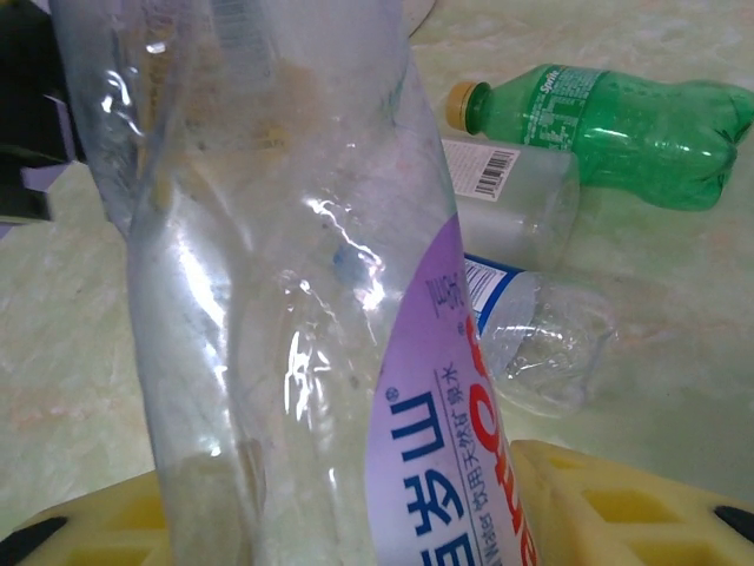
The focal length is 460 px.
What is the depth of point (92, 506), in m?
0.067
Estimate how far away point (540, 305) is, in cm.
20.4
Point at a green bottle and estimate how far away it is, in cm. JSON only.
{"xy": [648, 138], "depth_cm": 21.9}
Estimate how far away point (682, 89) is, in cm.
22.1
